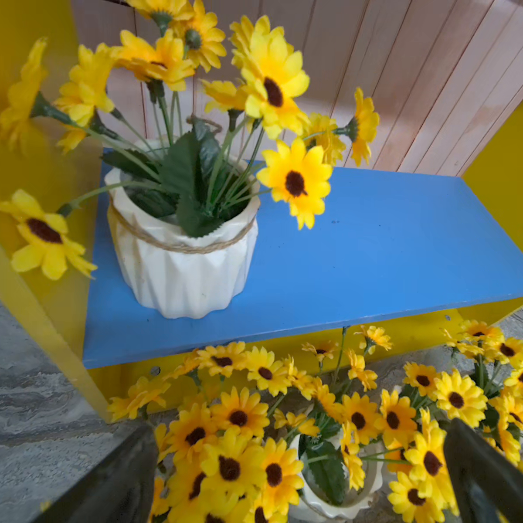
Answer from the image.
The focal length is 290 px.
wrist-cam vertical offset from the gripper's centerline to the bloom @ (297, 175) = 6 centimetres up.
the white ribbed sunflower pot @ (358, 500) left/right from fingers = 5 centimetres right.
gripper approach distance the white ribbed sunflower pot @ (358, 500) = 7 centimetres.
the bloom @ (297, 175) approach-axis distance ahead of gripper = 8 centimetres.
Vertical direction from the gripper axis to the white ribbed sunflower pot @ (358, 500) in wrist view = Down.
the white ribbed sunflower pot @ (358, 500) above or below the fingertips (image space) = Below.
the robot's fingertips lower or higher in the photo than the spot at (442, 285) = Lower.
